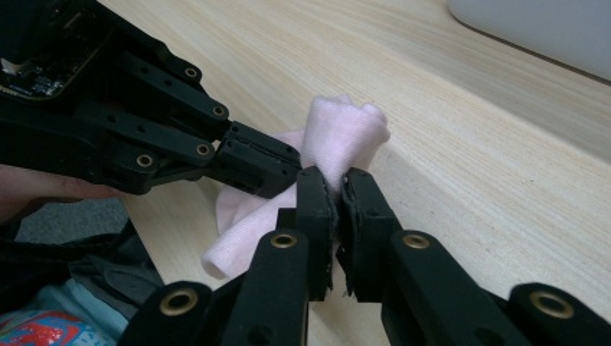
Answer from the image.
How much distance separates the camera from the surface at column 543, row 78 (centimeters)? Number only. 17.1
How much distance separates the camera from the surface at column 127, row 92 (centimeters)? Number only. 12.7
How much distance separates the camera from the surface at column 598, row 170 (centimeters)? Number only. 14.1
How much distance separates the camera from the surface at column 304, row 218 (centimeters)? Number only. 7.2
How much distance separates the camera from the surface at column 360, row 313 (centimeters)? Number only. 13.3
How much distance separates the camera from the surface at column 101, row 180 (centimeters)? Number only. 11.0
